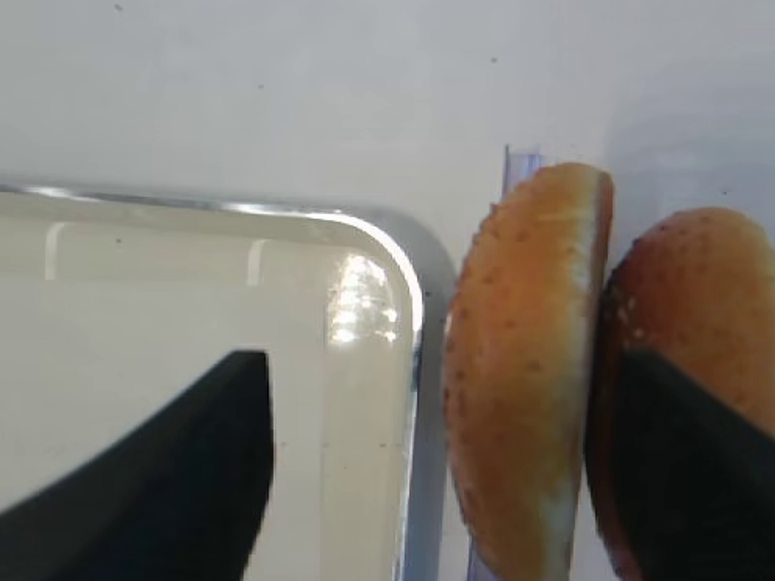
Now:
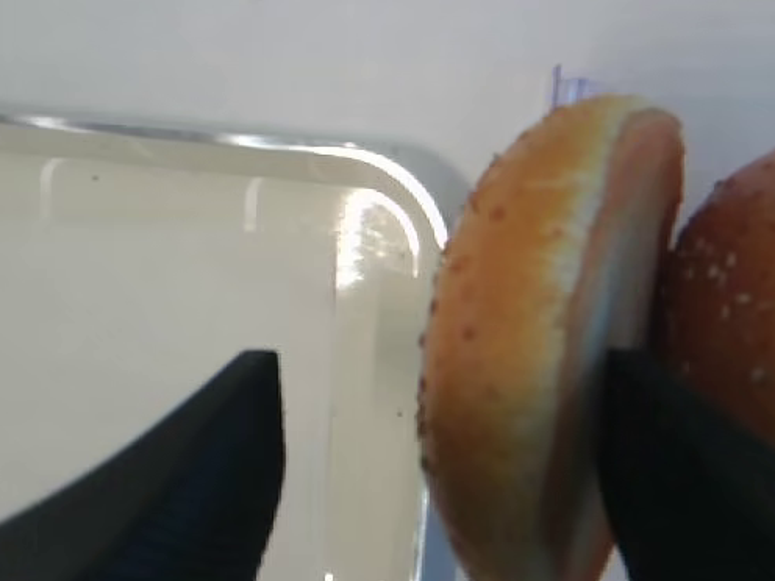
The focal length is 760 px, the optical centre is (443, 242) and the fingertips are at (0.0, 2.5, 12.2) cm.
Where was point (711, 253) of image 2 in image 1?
[620, 299]
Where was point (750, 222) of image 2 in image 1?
[645, 273]
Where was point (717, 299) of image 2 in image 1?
[622, 334]
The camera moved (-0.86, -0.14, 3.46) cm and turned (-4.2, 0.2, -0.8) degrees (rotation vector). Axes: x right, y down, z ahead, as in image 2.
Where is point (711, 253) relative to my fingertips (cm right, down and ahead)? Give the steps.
In image 1: (620, 299)
Lens distortion: small
Corrected for the turn = (620, 299) rotated by (4.2, -0.2, 0.8) degrees = (616, 246)
Parallax in x = 616 - 711 = -95 px
Pixels from centre = 616 - 443 = 173 px
Depth = (focal length · move right - pixels from centre · move ahead) / parallax = (760 · (-0.86) - 173 · 3.46) / (-95) = (-653.6 - 598.58) / (-95) = -1252.18 / (-95) = 13.2 cm
Right of the camera = (x - centre x) · depth / focal length = (711 - 443) · 13.2 / 760 = 4.7 cm
Down from the camera = (y - centre y) · depth / focal length = (253 - 242) · 13.2 / 760 = 0.2 cm
Offset = (right, down, depth) - fingertips = (4.7, 0.2, 13.2) - (0.0, 2.5, 12.2) = (4.7, -2.3, 1.0) cm
Between the fingers? no
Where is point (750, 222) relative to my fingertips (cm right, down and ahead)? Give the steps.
In image 1: (645, 273)
Lens distortion: small
Corrected for the turn = (645, 273) rotated by (4.2, -0.2, 0.8) degrees = (642, 220)
Parallax in x = 642 - 750 = -108 px
Pixels from centre = 642 - 443 = 199 px
Depth = (focal length · move right - pixels from centre · move ahead) / parallax = (760 · (-0.86) - 199 · 3.46) / (-108) = (-653.6 - 688.54) / (-108) = -1342.14 / (-108) = 12.4 cm
Right of the camera = (x - centre x) · depth / focal length = (750 - 443) · 12.4 / 760 = 5.0 cm
Down from the camera = (y - centre y) · depth / focal length = (222 - 242) · 12.4 / 760 = -0.3 cm
Offset = (right, down, depth) - fingertips = (5.0, -0.3, 12.4) - (0.0, 2.5, 12.2) = (5.0, -2.8, 0.2) cm
Between the fingers? no
